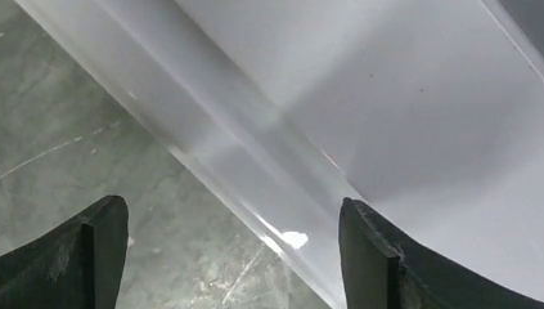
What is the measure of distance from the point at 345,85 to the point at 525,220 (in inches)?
2.83

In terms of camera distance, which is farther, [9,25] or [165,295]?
[165,295]

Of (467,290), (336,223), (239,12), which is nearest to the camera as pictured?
(467,290)

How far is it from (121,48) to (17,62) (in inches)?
1.30

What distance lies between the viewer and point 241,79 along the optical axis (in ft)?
0.541

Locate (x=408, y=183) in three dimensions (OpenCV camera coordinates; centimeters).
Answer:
(4.2, 0.9, 17.4)

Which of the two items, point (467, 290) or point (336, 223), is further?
point (336, 223)

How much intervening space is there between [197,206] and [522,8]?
112mm

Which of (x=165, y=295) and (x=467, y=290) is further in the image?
(x=165, y=295)

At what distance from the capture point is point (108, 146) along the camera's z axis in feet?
0.571

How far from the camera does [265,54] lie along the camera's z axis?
0.532 feet

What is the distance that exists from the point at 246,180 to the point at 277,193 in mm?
11

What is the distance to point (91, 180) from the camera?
0.178 meters

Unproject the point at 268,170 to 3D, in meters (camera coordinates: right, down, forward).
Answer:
(-0.001, 0.005, 0.175)

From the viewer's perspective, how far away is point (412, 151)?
17.1 centimetres

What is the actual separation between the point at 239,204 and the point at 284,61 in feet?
0.158

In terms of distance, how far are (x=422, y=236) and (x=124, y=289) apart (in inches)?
4.01

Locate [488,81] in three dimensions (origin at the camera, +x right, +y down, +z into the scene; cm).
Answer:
(6.2, -2.1, 16.3)

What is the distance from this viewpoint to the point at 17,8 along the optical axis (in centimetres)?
16.0

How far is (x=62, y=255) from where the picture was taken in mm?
105

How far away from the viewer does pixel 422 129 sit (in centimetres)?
16.8

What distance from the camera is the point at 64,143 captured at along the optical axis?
174 millimetres

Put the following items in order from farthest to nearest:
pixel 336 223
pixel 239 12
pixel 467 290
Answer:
pixel 336 223, pixel 239 12, pixel 467 290
